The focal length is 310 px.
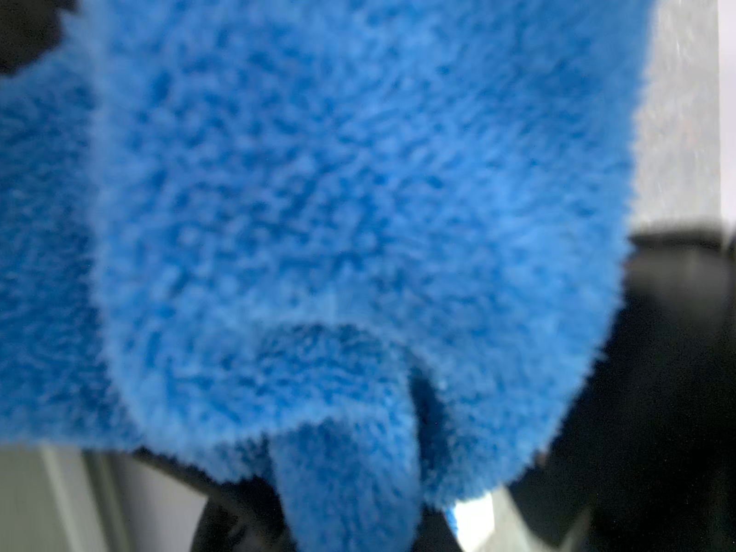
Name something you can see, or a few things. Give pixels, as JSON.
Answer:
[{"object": "cloth", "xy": [342, 215]}]

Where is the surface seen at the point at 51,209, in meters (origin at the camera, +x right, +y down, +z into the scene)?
(-0.061, -0.012, 0.056)

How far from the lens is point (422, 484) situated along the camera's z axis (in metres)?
0.063

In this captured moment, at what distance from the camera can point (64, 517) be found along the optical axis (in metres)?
0.072

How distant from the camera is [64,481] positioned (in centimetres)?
7.3

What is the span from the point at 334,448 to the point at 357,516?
0.011 meters

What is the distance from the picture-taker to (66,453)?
0.237 ft

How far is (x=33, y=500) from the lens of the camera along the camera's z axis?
7.0cm

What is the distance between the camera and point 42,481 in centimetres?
7.0

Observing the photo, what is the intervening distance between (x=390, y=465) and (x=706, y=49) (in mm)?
502

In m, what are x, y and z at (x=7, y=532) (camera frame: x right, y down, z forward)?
(-0.082, 0.055, 0.067)

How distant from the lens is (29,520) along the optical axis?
0.069m

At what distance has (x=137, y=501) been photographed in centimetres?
8.1
